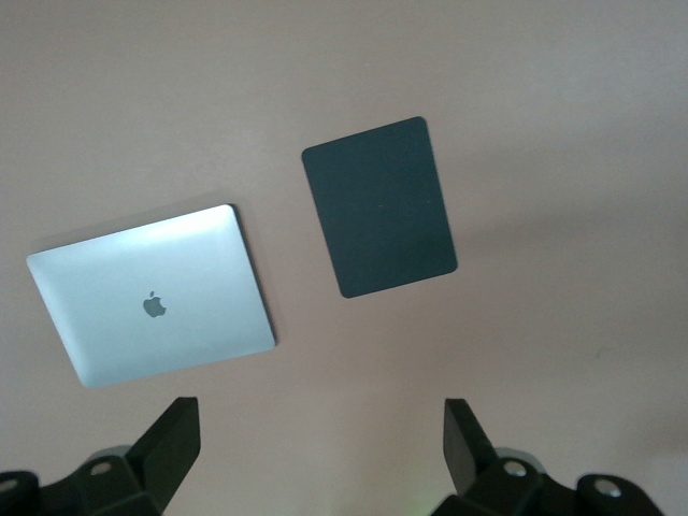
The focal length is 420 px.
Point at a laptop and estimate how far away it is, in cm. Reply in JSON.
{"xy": [154, 298], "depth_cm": 57.8}
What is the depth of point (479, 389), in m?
0.611
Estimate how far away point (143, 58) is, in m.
0.510
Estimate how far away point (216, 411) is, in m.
0.631
